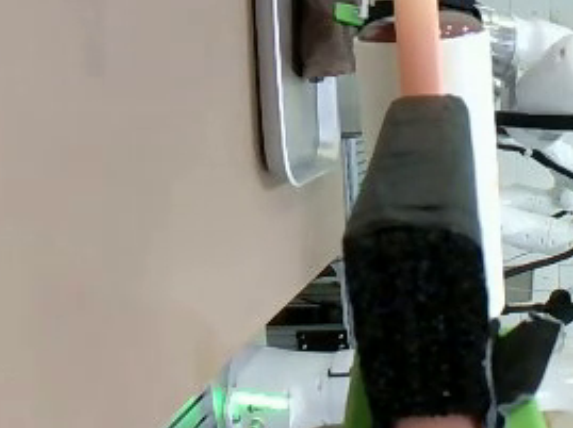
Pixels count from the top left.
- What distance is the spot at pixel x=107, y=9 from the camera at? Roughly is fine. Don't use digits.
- Four hundred eighty-seven millimetres.
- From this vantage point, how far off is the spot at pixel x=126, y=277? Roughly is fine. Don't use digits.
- Five hundred twelve millimetres.
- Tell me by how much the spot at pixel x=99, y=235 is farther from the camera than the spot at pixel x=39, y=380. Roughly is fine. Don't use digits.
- Seventy-two millimetres.
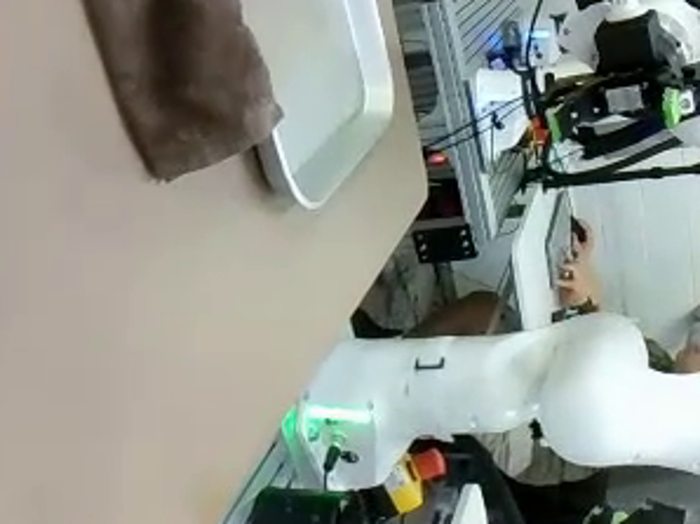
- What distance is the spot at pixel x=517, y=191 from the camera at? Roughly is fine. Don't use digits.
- Two thousand four hundred fifty-four millimetres.
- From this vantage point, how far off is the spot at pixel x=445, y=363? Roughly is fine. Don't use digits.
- Nine hundred sixty-one millimetres.
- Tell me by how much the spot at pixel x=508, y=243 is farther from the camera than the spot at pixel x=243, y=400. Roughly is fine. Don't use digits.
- One thousand six hundred twenty-eight millimetres.
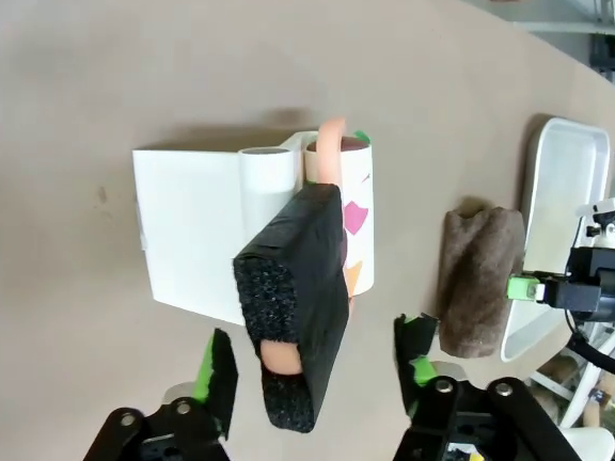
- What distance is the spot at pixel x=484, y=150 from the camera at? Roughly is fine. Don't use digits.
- Three hundred eighty-five millimetres.
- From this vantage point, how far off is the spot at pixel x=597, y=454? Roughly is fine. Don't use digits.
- Five hundred eighty-two millimetres.
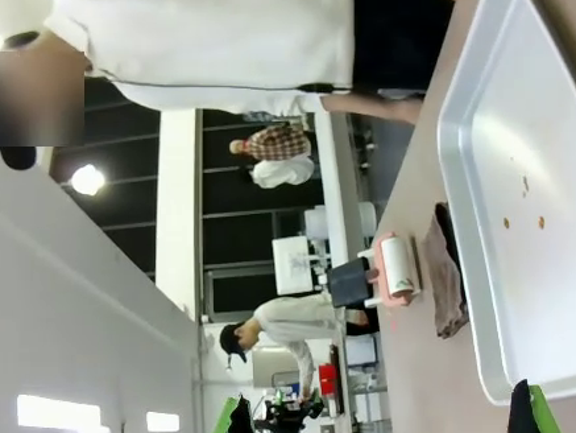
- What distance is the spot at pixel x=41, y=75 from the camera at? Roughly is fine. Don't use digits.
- Seven hundred fifty-seven millimetres.
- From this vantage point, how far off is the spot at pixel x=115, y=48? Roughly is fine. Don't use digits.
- Seven hundred thirty-nine millimetres.
